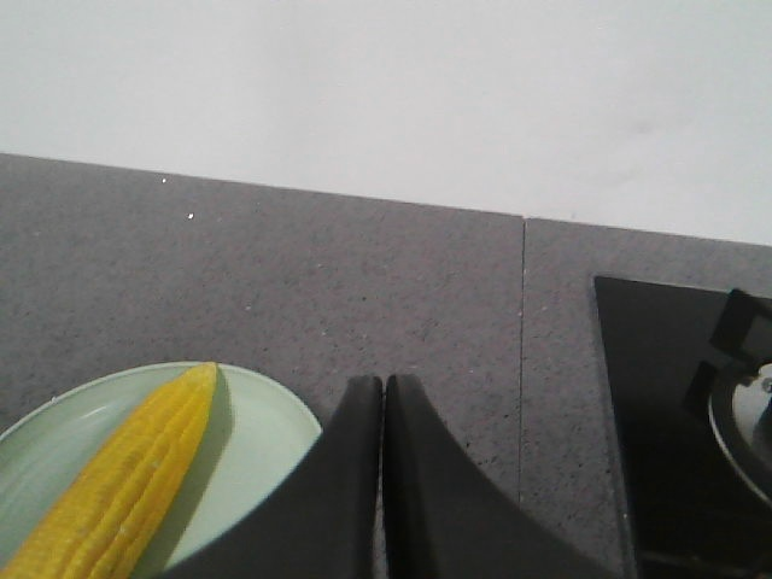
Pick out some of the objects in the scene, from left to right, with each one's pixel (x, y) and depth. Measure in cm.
yellow corn cob: [101, 525]; 27.3 cm
light green plate: [258, 431]; 37.2 cm
black stove: [692, 514]; 34.1 cm

